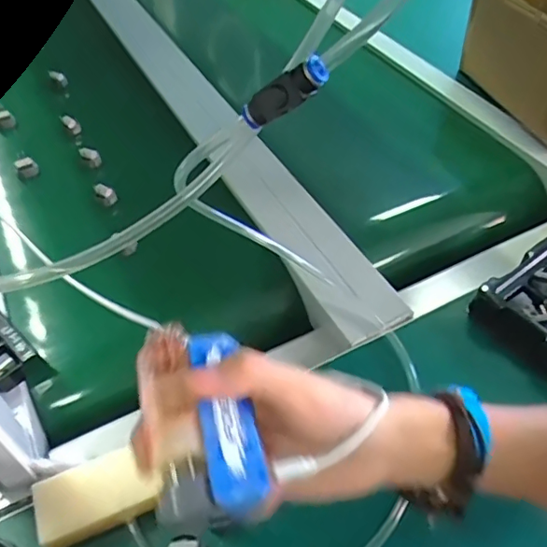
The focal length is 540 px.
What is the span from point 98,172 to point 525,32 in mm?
585

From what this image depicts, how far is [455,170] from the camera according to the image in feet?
2.598

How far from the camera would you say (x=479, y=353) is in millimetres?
524

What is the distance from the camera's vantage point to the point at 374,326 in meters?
0.550

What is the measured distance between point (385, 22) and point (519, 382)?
654 millimetres

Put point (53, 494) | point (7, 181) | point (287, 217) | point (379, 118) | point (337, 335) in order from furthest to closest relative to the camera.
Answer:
point (379, 118) > point (7, 181) > point (287, 217) > point (337, 335) > point (53, 494)

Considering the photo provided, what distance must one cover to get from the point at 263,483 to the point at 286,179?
0.529 meters

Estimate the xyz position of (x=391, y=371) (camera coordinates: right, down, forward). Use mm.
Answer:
(116, 96, 527)

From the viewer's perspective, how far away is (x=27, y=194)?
2.419 feet

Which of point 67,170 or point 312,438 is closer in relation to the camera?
point 312,438

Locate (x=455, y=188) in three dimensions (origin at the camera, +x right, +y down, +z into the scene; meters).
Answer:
(0.273, -0.128, 0.804)

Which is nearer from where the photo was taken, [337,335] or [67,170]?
[337,335]

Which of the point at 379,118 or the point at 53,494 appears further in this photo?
the point at 379,118

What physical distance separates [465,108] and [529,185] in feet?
0.529

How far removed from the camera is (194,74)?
902 millimetres

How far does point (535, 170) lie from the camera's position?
719 mm

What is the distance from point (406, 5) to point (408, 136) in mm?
204

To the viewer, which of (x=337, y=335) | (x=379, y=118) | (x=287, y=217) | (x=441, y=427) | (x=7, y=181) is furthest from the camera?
(x=379, y=118)

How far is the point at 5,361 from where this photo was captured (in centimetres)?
50.5

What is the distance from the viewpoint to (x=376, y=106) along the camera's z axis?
88.4 centimetres

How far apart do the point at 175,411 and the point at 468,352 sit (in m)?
0.371

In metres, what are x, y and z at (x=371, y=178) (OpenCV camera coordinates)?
(0.173, -0.167, 0.947)

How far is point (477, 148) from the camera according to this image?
2.518 ft
